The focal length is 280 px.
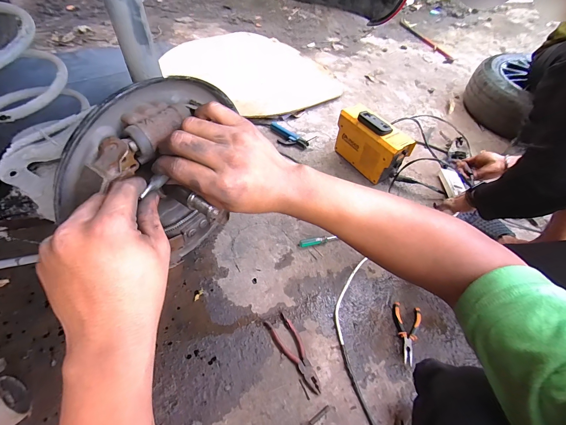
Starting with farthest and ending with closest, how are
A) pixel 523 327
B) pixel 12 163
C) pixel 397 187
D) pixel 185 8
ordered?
pixel 185 8, pixel 397 187, pixel 12 163, pixel 523 327

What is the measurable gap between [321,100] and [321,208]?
1217mm

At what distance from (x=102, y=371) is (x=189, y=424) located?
529 millimetres

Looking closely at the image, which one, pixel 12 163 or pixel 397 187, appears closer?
pixel 12 163

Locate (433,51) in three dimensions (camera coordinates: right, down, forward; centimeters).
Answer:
(99.2, -106.0, 181.8)

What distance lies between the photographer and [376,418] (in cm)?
60.2

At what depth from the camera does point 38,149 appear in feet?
0.862

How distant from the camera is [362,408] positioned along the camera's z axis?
2.001ft

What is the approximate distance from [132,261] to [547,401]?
304 mm

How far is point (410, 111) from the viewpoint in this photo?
1.381 metres

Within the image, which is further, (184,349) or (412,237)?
(184,349)

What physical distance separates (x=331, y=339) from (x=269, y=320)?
16.5 centimetres

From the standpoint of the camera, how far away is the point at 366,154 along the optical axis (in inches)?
40.33

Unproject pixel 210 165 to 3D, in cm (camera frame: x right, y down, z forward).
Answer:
(-6.1, -4.0, 23.1)

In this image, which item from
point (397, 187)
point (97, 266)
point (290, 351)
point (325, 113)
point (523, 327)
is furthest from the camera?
point (325, 113)

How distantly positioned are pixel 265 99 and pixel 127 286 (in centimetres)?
131.7

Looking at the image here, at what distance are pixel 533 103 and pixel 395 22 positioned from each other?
1.565 metres

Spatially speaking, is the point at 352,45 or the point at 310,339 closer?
the point at 310,339

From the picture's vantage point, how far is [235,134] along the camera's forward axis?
0.785ft

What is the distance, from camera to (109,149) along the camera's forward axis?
0.232m

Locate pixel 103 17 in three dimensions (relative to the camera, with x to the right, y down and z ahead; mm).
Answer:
(-1205, -1306, 1846)

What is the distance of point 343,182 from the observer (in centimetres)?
29.2

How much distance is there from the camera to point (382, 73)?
62.92 inches
